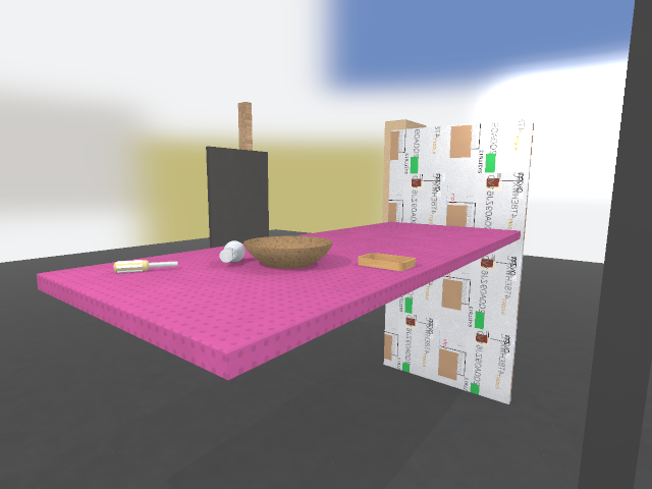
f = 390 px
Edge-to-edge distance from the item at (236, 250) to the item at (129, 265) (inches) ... 3 inches
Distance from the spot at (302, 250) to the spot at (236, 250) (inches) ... 6 inches
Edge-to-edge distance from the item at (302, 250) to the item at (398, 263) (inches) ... 2 inches
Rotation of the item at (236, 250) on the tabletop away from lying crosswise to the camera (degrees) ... 86 deg
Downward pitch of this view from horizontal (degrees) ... 9 deg
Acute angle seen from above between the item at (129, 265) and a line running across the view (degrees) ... 21 deg
